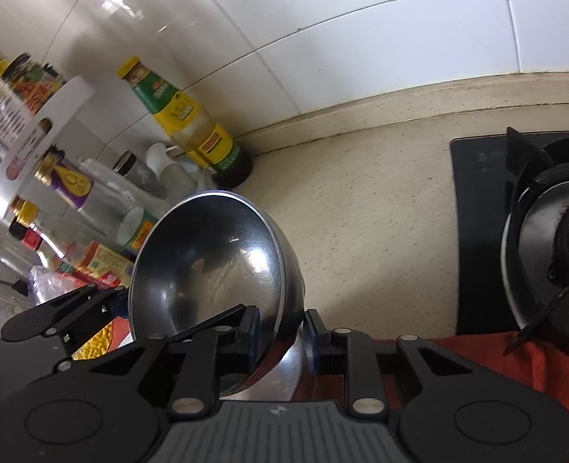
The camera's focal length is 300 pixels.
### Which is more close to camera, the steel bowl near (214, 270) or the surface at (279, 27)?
the steel bowl near (214, 270)

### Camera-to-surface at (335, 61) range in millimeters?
~345 mm

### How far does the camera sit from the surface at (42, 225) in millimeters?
~310 mm

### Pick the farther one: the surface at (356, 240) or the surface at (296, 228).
the surface at (296, 228)

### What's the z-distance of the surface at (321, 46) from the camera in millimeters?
~329 mm

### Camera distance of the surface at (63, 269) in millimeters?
~369 mm

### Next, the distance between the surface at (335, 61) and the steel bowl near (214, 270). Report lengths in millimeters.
~309 mm

